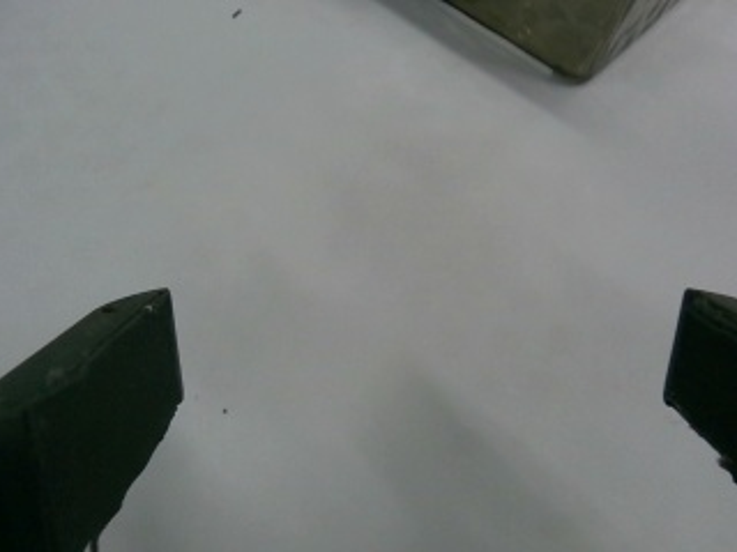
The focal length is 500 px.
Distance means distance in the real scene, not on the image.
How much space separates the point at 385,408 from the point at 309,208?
0.246ft

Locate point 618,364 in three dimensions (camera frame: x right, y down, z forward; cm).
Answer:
(7.9, 2.8, 15.6)

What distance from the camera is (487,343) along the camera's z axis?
0.16 metres

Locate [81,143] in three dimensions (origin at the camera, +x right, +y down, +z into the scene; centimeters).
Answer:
(-10.7, -5.0, 18.8)

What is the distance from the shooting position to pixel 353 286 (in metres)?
0.17

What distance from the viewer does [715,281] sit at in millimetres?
170

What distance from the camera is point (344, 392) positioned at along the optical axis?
0.15 meters

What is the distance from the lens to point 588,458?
0.14 metres

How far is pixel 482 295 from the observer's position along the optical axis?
0.17 meters

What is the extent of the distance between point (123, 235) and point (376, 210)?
0.09 meters

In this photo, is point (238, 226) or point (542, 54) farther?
point (542, 54)

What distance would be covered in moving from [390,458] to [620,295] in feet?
0.31

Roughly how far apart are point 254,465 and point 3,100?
175 mm

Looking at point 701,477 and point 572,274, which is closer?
point 701,477

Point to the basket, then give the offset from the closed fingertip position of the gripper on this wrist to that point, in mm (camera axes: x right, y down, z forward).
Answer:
(563, 31), offset (66, -105, 83)

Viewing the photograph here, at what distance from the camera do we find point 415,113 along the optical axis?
20.0cm

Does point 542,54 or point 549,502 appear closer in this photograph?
point 549,502

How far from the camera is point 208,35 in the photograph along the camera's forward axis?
217 mm
